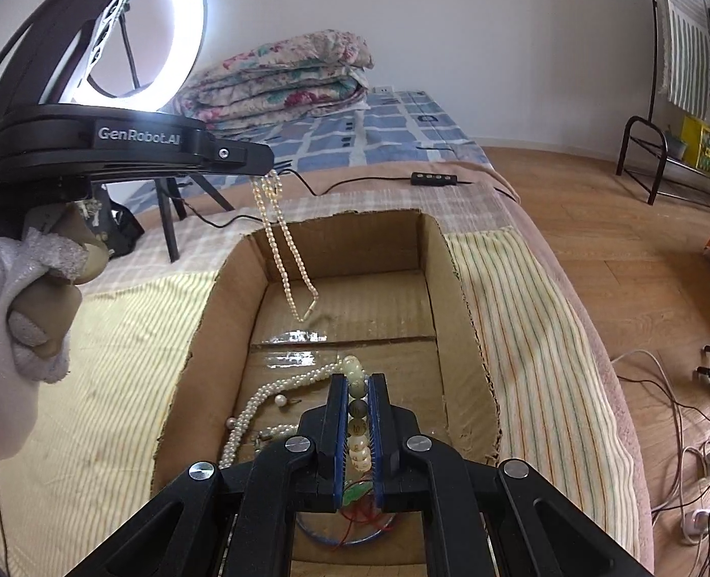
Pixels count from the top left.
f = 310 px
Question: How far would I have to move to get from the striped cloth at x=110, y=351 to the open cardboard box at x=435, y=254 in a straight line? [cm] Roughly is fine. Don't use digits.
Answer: Thirty-six centimetres.

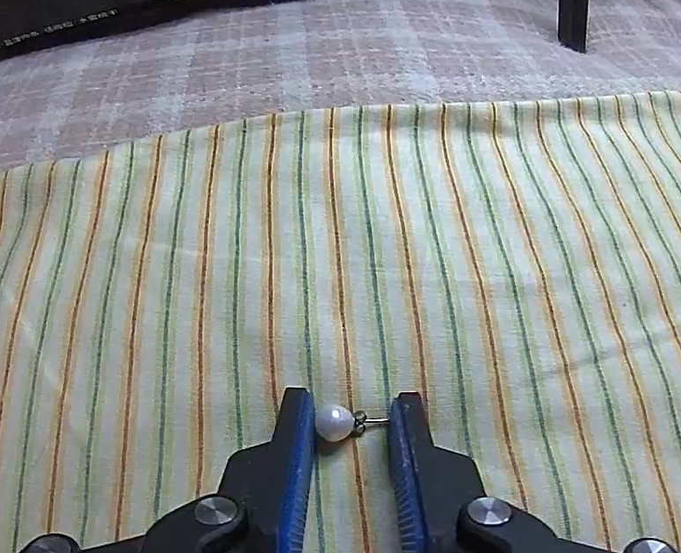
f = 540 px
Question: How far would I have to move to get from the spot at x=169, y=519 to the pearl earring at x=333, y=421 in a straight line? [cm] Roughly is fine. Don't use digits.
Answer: Five centimetres.

